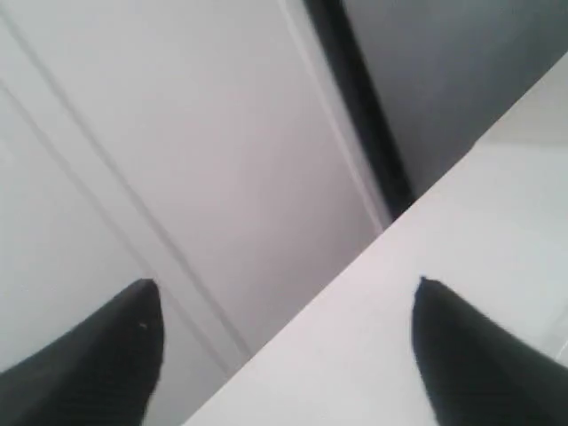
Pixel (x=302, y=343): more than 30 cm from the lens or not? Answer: Yes.
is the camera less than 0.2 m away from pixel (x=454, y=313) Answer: Yes.
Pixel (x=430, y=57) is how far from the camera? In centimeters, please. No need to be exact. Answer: Approximately 112 cm.
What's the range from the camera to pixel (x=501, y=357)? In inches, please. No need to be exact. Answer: Approximately 3 in.
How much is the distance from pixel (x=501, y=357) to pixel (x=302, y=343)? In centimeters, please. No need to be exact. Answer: Approximately 51 cm.
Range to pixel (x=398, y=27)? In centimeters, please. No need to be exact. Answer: Approximately 104 cm.
